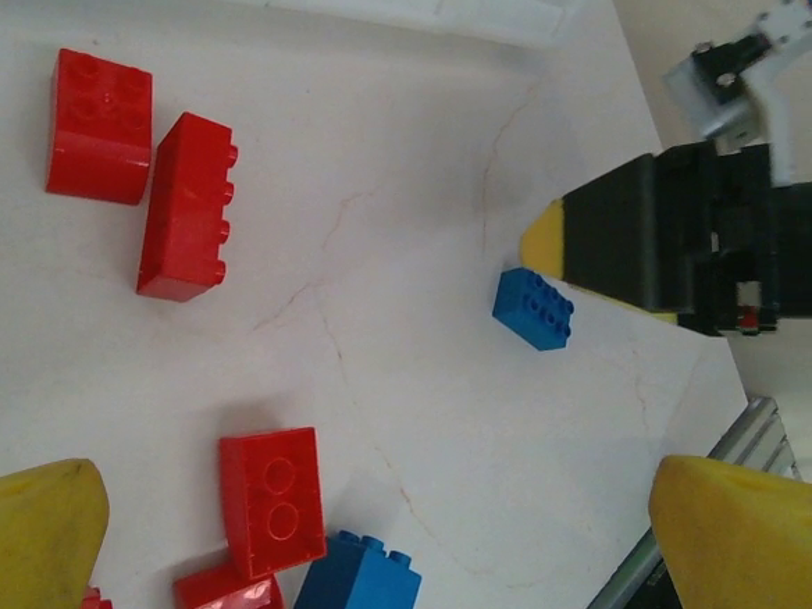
Q: In the gripper's own coordinates, how far up or down is the red brick @ <270, 499> from its approach axis? [mm] A rough figure will do. Positive means down.
A: +84
Q: how to center the jaws on the blue brick @ <360, 583>? left or right, up or down, how much
[mm] A rough figure will do. Count left and down as positive.
A: (+5, +115)
Q: In gripper-forward terms, how far away is the blue brick @ <360, 583> from the tips? [mm] A rough figure will do.
A: 64
Q: Is the gripper going to be short of the red brick @ <270, 499> even after moving 100 mm in the direction it points? Reply YES or NO.
A: NO
Q: Would a move to the left bring the gripper in line with the red brick @ <270, 499>? Reply YES or NO.
A: YES
